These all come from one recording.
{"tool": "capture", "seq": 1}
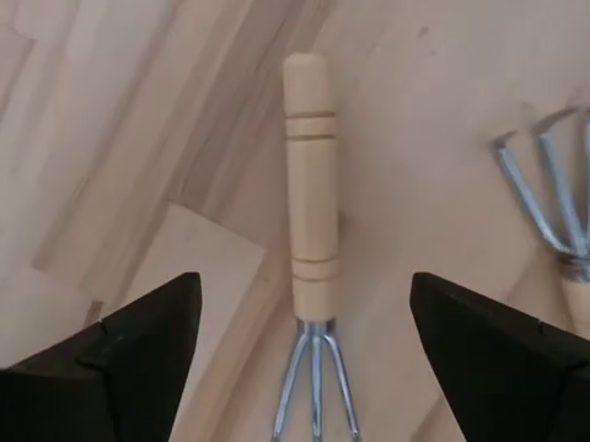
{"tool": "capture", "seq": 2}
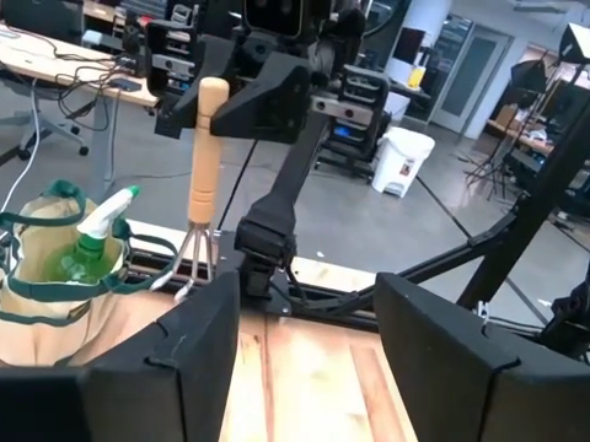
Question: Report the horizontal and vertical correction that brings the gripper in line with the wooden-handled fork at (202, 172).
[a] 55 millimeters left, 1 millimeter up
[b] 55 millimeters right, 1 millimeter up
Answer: [a] 55 millimeters left, 1 millimeter up

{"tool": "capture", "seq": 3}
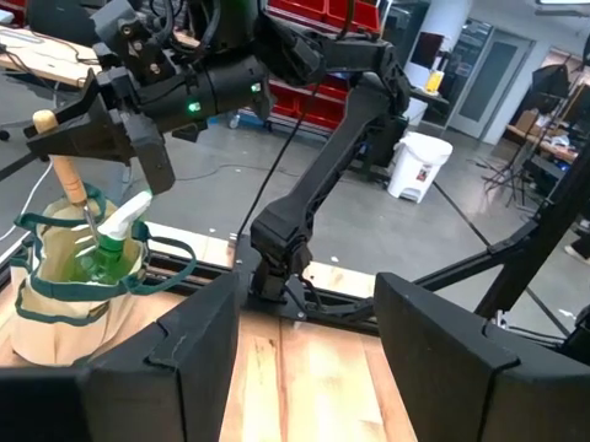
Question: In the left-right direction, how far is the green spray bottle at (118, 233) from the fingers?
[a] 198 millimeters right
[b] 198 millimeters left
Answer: [b] 198 millimeters left

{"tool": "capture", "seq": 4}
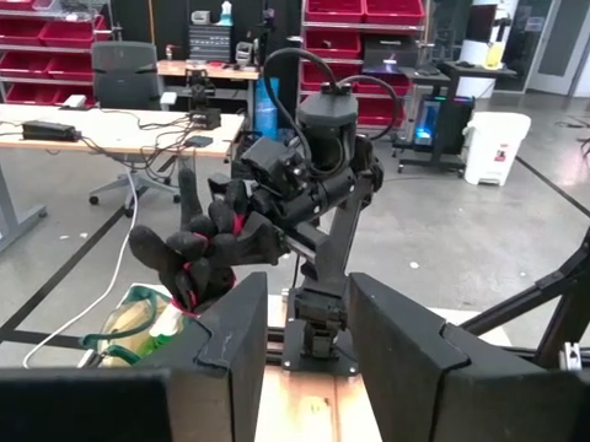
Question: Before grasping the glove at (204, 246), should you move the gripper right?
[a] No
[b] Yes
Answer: [a] No

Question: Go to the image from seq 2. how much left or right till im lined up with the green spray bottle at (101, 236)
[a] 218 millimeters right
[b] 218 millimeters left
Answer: [b] 218 millimeters left

